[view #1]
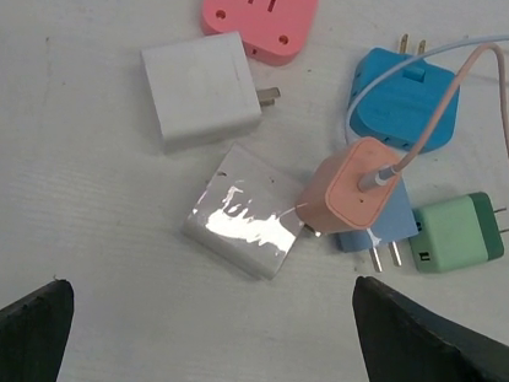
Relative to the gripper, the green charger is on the right.
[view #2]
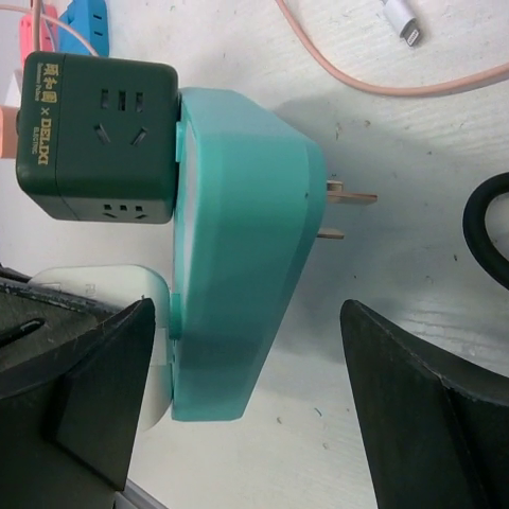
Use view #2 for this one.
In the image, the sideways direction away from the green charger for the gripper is right.
